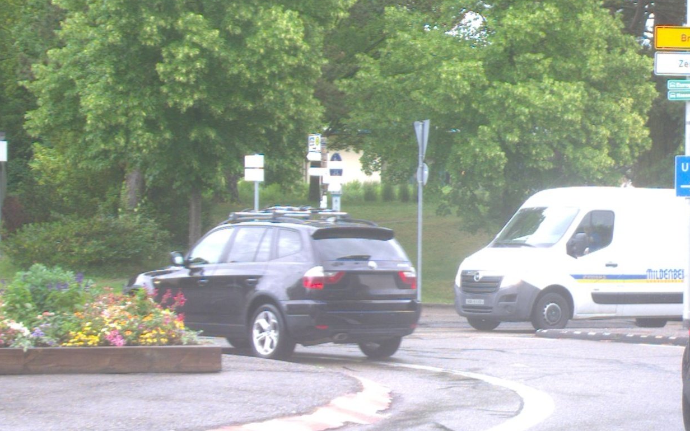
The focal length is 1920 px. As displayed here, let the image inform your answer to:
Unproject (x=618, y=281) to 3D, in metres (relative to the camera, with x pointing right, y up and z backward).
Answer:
(4.42, -1.05, -30.92)

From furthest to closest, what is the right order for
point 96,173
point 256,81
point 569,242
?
point 96,173 → point 256,81 → point 569,242

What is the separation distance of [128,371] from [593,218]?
48.1 ft

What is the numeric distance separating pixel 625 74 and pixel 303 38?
9227mm

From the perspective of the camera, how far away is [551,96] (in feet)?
129

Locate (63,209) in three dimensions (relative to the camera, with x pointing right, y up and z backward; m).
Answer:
(-6.76, 0.14, -46.35)

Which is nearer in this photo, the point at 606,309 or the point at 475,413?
the point at 475,413

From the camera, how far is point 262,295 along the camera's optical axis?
22.4 metres

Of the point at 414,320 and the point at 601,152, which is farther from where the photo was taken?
the point at 601,152

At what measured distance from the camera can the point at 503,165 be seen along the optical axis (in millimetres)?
39143

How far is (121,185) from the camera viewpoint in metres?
47.9

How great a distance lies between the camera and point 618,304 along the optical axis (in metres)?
31.0

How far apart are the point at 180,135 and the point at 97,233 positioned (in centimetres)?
610

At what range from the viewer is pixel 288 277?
21806mm

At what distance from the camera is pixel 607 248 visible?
30913mm

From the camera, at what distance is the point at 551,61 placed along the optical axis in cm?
4009

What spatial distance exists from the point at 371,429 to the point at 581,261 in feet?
53.7

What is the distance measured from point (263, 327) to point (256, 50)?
14924 mm

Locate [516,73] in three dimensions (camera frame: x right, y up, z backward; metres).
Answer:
(3.75, 3.09, -41.81)

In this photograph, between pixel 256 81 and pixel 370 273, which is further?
pixel 256 81

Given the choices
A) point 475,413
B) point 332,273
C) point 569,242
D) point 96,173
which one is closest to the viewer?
point 475,413

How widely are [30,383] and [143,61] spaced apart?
2053 centimetres

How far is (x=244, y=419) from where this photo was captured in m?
13.9
